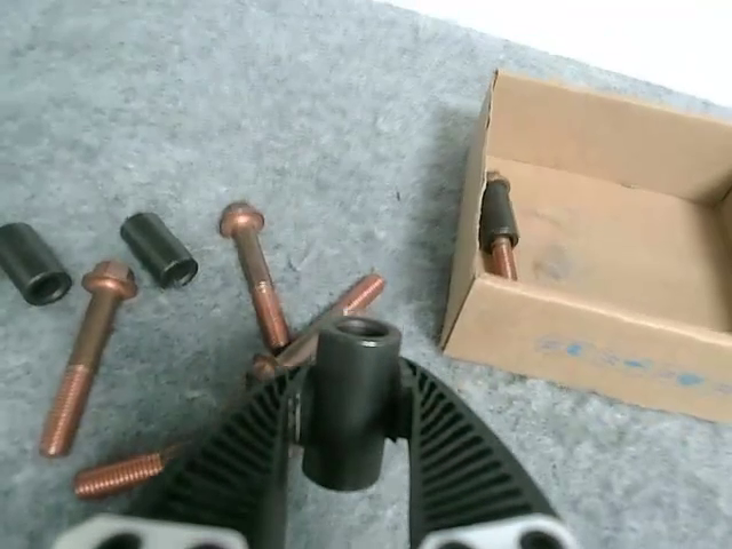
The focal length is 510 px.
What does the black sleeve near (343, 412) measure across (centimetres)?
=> approximately 2.1 cm
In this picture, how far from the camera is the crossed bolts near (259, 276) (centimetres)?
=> approximately 21.8 cm
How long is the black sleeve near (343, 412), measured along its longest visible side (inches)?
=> approximately 1.6 in
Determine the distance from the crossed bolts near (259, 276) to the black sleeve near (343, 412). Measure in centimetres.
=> approximately 11.6 cm
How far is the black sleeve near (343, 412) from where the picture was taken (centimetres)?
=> approximately 11.4 cm
